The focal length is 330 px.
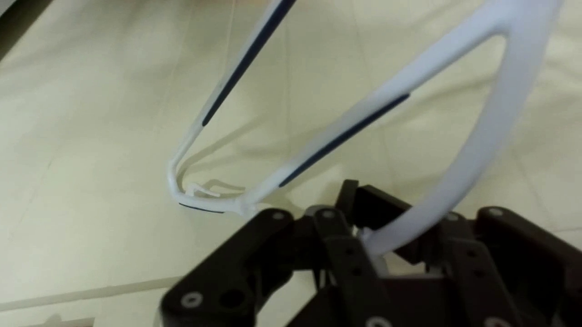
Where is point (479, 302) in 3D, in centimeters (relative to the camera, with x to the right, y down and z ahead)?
(4.2, 3.1, 7.6)

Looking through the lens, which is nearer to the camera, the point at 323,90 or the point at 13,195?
the point at 323,90

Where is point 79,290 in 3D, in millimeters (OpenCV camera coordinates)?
(-192, 113, 300)

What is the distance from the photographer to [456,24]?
0.318 m

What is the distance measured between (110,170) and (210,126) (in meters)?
0.132

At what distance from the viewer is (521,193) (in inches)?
8.54

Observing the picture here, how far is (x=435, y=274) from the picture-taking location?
0.311 ft

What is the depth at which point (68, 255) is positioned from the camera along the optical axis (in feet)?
1.087

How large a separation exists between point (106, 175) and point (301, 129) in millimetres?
237

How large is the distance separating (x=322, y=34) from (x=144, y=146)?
245mm

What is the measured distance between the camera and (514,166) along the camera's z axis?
22.8 cm

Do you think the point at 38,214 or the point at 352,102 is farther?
the point at 38,214

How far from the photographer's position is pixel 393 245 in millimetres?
136

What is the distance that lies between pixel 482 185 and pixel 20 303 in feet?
1.364

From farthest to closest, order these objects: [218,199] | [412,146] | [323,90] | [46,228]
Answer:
[46,228] → [323,90] → [218,199] → [412,146]

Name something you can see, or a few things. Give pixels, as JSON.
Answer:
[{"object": "hanger", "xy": [338, 125]}]

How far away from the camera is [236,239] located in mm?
111

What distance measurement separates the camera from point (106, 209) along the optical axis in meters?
0.351
